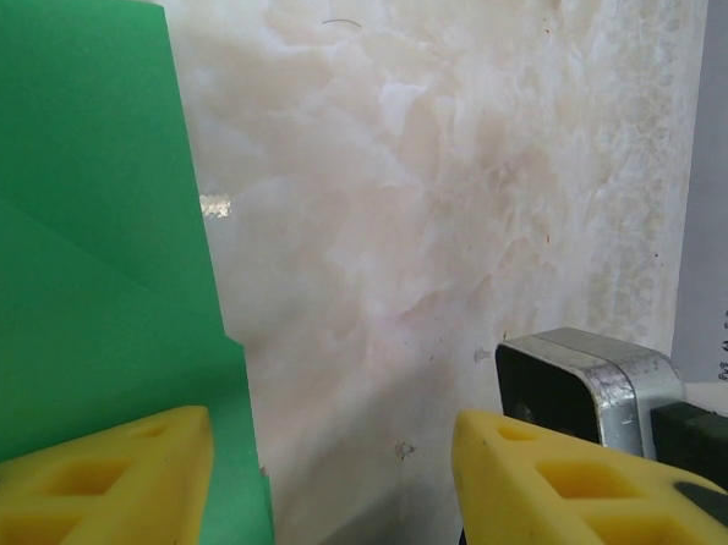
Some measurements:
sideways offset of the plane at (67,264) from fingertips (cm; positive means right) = -4
